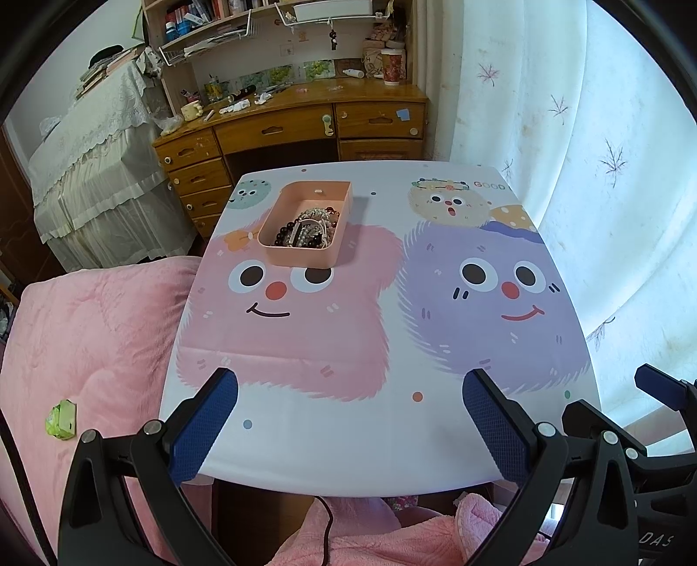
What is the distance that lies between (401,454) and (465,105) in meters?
0.736

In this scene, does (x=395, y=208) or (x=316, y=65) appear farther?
(x=316, y=65)

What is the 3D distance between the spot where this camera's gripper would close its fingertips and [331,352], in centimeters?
21.2

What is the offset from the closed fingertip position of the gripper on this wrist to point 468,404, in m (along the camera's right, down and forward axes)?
(0.054, 0.013, -0.028)

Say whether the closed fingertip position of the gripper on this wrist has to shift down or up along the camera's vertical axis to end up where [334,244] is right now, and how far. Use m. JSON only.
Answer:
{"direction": "up", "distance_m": 0.109}

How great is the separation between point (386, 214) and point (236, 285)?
291 millimetres

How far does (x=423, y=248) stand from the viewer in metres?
0.423

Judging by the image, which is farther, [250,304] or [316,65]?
[316,65]

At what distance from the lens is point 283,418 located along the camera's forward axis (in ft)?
0.966

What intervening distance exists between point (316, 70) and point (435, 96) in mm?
726

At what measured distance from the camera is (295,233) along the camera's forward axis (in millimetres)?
422

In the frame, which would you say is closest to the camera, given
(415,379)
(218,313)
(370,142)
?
(415,379)

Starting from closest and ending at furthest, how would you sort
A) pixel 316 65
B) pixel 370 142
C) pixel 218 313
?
pixel 218 313 → pixel 370 142 → pixel 316 65

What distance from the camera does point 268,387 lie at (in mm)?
317

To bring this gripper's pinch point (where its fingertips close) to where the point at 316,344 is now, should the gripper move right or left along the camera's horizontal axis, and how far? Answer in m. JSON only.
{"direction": "left", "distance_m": 0.041}

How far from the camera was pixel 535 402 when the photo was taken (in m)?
0.270

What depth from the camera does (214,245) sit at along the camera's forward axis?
470mm

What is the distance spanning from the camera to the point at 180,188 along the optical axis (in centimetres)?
105.0

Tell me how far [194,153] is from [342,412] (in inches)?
46.04

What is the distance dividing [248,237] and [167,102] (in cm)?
118.2

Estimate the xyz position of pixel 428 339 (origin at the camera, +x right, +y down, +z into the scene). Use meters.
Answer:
(0.106, 0.058, 0.337)

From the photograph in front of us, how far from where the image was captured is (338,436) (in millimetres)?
279

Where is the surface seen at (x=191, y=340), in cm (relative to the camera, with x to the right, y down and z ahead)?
(-24.2, 7.0, 36.2)

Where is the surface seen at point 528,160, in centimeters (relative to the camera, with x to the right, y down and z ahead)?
(37.3, -27.9, 40.8)

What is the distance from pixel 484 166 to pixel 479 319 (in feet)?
1.517

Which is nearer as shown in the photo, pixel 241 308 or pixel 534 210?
pixel 241 308

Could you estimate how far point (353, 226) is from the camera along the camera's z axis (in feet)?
1.517
